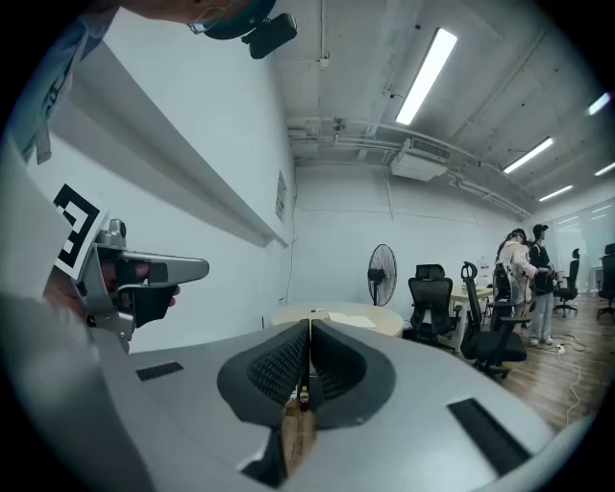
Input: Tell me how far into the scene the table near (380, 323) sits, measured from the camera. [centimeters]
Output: 86.4 cm
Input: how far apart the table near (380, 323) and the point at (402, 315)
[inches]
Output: 75.0 in
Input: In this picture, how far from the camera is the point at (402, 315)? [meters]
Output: 2.183 m
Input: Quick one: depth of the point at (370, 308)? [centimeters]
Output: 124.9 cm
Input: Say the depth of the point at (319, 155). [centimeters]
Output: 257.4 cm
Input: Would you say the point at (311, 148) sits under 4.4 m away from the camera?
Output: Yes
